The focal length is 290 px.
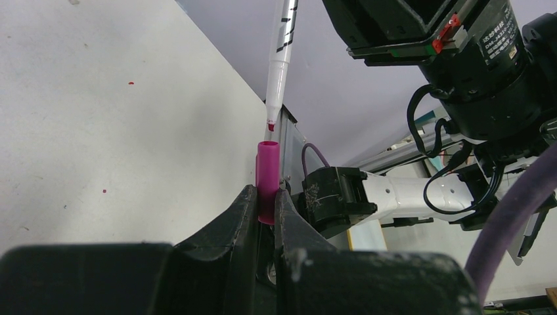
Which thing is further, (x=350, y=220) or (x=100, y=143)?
(x=350, y=220)

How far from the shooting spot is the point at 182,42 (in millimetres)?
430

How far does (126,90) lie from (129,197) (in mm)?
124

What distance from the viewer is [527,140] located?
0.711ft

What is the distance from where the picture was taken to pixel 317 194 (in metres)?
0.360

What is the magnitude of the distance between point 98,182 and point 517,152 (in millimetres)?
347

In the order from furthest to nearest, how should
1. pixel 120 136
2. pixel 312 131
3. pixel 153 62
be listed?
pixel 312 131, pixel 153 62, pixel 120 136

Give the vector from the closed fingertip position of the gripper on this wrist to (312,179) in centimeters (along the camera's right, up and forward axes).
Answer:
(5.2, -0.7, 22.4)

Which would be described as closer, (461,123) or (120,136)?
(461,123)

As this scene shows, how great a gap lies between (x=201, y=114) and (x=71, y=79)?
165mm

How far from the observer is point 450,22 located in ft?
0.454

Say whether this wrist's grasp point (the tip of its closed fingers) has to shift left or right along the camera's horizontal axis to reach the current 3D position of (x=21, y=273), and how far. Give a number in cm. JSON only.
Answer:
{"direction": "left", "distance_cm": 2.4}

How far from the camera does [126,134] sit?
28.8cm

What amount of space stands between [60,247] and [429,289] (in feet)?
0.140

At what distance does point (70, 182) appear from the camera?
227 mm

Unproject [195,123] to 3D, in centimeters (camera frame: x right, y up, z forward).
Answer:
(-11.0, 5.0, 38.3)

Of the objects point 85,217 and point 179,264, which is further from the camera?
point 85,217

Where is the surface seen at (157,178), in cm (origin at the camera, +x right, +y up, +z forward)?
(-12.6, -1.9, 29.8)

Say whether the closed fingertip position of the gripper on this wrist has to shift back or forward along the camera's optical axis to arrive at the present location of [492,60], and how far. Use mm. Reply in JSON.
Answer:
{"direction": "forward", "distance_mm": 20}

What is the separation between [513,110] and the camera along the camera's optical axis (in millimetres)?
193

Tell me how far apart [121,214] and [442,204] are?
0.408 meters

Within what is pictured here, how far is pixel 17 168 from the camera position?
20.2cm

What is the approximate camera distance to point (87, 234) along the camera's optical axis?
0.223 metres

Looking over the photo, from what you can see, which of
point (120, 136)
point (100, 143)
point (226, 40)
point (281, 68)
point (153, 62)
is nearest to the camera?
point (281, 68)

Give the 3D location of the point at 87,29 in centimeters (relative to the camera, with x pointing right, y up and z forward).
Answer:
(-20.0, 13.9, 29.7)

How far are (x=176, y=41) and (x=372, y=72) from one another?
0.373 metres

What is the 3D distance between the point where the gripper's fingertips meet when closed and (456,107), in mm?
156
